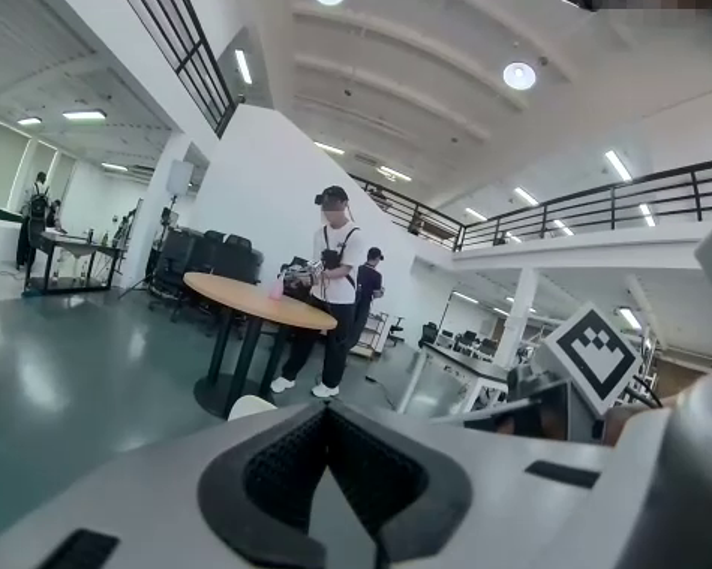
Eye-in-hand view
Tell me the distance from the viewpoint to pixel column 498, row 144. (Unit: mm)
Close to 5034 mm.
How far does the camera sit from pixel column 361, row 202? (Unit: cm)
I'd say 363.6 cm.
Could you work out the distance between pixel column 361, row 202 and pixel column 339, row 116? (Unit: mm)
4320 mm
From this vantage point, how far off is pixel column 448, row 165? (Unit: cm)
The depth is 672.3 cm.
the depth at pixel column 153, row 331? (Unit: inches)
It's 61.4 in away.
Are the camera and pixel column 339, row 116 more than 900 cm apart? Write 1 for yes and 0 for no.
0
